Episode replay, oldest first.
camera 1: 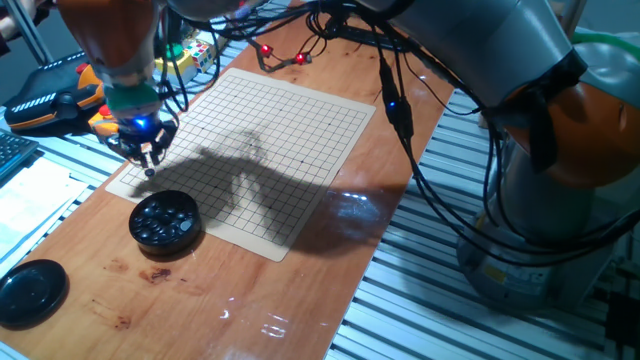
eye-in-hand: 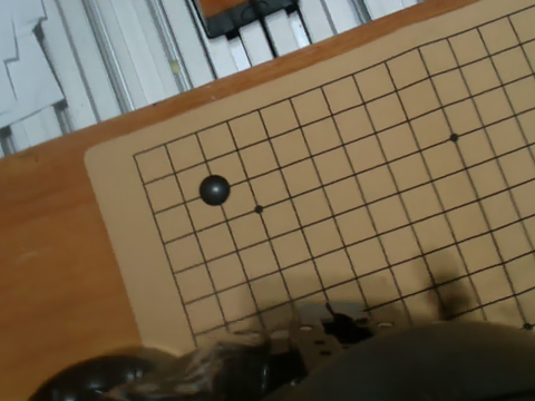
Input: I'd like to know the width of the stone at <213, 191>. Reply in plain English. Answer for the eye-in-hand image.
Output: It measures about 0.02 meters.
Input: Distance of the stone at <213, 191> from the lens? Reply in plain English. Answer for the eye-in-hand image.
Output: Looks like 0.35 meters.
